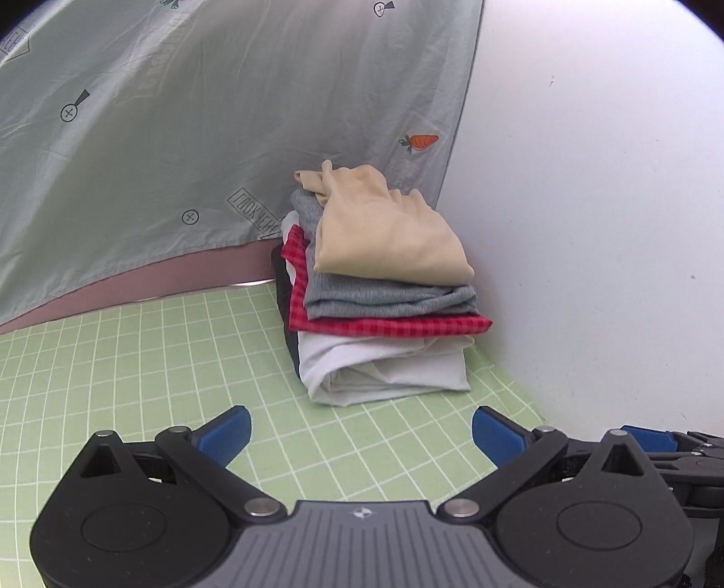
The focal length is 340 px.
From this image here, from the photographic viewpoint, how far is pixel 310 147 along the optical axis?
18.77 inches

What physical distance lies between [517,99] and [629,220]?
232 mm

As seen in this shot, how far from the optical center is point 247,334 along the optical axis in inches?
17.81

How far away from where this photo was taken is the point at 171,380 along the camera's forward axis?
0.359 m

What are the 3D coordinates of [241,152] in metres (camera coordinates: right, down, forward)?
(-0.180, -0.267, 0.435)

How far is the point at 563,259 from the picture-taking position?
0.368 meters

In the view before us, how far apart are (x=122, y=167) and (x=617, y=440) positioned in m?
0.570

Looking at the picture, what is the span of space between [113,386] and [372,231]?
357 mm

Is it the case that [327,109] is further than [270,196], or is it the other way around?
[270,196]

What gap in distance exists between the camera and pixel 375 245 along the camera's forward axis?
325 millimetres

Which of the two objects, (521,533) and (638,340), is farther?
(638,340)

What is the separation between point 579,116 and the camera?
0.936 ft

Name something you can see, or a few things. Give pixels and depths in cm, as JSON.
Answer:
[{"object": "pale green gridded mat", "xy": [150, 362], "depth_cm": 37.4}, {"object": "thin grey carrot-print sheet", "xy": [181, 113], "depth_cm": 34.9}, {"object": "white wall", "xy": [588, 204], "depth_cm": 31.6}]

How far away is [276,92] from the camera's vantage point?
0.390 metres

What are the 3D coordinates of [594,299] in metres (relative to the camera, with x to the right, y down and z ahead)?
(0.283, -0.037, 0.337)

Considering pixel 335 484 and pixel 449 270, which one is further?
pixel 449 270

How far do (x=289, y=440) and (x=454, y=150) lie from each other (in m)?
0.498

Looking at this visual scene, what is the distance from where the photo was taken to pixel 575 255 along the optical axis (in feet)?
1.153
